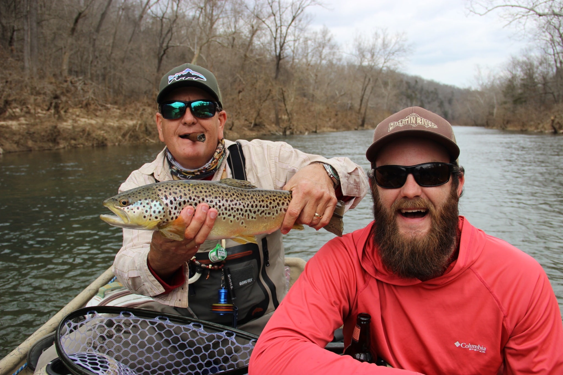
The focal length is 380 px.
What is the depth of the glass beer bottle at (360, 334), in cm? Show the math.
Edge pixels: (361, 312), (361, 362)
Real size: about 26.4 cm
Apparent size = 362 - 312 = 50 px
Depth = focal length * real size / apparent size = 380 * 26.4 / 50 = 200.6 cm
